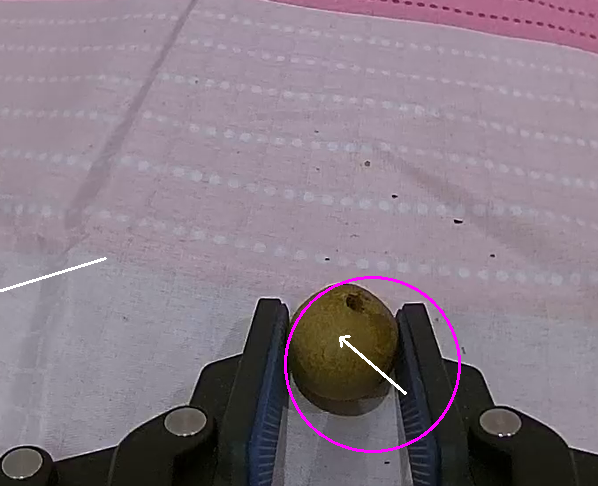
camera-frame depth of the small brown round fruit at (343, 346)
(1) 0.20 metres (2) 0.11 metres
(2) 0.11 metres
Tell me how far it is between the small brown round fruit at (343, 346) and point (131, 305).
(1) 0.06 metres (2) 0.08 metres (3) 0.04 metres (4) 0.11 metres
(1) 0.06 metres
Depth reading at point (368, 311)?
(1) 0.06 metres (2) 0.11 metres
(2) 0.11 metres
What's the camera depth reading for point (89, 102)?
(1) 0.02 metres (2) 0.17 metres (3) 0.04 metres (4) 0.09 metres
(2) 0.17 metres
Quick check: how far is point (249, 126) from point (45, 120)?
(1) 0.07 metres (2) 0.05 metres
(1) 0.07 metres
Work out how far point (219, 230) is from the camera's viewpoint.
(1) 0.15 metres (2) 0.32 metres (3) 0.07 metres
(1) 0.15 metres
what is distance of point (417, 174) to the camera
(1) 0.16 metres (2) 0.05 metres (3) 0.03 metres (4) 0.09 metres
(1) 0.16 metres
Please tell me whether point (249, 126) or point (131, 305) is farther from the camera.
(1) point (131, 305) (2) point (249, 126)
(2) point (249, 126)
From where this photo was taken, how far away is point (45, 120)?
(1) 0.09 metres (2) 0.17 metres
(2) 0.17 metres
